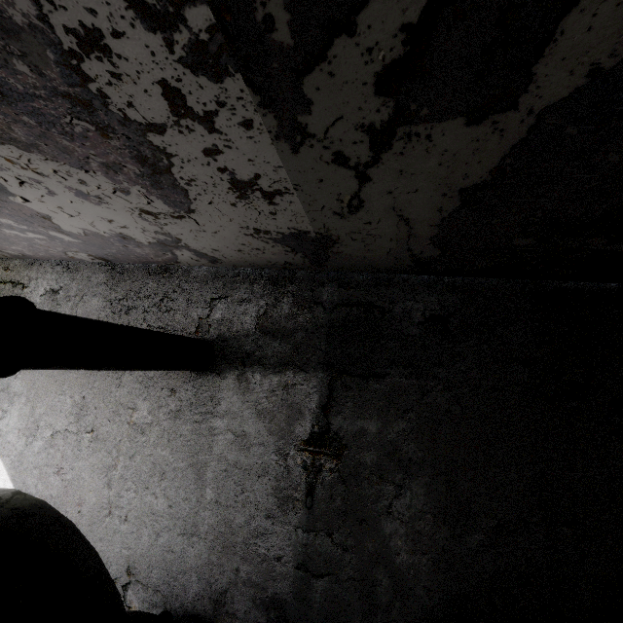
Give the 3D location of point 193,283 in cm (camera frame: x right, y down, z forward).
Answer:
(-234, -55, 617)

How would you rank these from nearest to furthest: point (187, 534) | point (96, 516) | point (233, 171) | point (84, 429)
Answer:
point (233, 171)
point (187, 534)
point (96, 516)
point (84, 429)

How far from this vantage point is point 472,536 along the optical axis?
4.42 m

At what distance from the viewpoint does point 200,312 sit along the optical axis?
237 inches

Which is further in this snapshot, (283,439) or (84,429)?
(84,429)

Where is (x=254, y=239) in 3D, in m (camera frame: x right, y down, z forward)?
(-0.83, -1.04, 4.54)

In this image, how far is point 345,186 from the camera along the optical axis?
9.70 feet

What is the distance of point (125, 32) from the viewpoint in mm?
1731

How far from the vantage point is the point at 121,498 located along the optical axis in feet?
18.5

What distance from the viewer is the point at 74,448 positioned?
238 inches

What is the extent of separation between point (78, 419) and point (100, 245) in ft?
11.3

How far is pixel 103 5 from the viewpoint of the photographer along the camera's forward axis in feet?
5.26

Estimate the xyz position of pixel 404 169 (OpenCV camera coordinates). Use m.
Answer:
(0.78, -1.19, 2.62)

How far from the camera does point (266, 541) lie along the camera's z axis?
498 cm

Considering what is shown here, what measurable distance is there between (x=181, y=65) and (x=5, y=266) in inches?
332

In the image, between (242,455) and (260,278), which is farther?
(260,278)

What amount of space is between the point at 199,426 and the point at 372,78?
5.62 m

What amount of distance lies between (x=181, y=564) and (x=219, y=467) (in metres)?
1.64

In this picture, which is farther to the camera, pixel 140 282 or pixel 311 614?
pixel 140 282

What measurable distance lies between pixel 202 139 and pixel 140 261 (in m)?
4.65

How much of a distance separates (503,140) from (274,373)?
14.7 feet

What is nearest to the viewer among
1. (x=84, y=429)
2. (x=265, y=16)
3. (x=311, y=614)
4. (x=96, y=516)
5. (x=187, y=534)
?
(x=265, y=16)

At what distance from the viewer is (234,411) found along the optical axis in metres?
5.50
